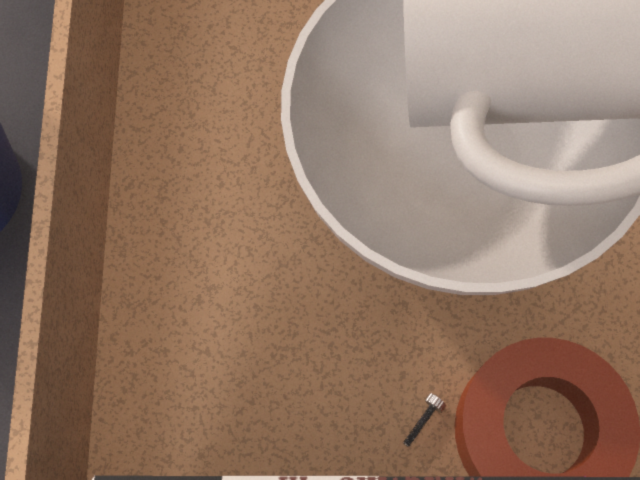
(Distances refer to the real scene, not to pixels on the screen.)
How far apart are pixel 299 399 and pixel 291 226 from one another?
6.5 cm

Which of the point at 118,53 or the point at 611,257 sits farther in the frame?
the point at 118,53

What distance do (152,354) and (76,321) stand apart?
0.125ft

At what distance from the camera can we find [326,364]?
33.8 centimetres

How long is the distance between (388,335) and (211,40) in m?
0.139

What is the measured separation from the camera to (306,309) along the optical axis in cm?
34.4

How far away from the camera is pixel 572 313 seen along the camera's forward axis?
34.4cm

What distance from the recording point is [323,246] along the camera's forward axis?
0.352 m

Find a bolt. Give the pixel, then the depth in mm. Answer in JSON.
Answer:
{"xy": [425, 417], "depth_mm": 327}

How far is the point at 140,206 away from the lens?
356 millimetres

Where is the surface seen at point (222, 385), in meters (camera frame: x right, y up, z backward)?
(-0.035, -0.052, -0.335)

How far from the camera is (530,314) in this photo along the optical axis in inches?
13.54

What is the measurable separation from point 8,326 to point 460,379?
0.166 m

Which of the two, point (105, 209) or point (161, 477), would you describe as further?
point (105, 209)

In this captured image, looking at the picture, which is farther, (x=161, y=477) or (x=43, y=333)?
(x=43, y=333)

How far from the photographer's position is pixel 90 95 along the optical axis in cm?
32.7

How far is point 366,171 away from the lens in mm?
356

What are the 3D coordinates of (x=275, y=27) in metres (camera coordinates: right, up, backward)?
(-0.018, 0.086, -0.381)
